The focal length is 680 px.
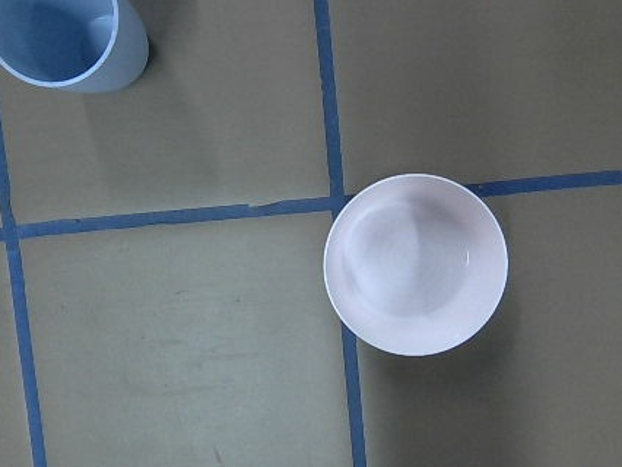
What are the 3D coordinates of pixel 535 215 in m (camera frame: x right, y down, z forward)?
(0.155, -0.013, 0.471)

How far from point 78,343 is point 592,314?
368mm

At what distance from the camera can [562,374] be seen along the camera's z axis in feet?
1.588

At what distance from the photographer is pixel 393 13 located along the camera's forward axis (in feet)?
1.506

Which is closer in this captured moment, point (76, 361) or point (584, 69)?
point (584, 69)

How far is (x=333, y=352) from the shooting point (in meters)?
0.488

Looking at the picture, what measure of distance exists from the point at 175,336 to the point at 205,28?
0.711ft

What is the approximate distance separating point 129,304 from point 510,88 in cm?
30.6

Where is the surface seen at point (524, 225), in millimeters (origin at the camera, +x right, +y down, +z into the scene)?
(148, -6, 472)

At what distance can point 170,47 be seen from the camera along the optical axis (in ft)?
1.543

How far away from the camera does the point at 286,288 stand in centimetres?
48.5

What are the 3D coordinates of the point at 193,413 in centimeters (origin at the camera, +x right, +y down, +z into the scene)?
(-8.6, 13.2, 49.9)

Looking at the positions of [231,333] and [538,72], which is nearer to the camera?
[538,72]

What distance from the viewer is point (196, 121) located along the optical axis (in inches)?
18.74

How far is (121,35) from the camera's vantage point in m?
0.394

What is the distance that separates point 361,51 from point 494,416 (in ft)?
0.901

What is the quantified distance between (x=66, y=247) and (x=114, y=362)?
3.55 inches

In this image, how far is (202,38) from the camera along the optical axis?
468 millimetres

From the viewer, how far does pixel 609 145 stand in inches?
18.28

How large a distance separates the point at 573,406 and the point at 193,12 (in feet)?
1.259
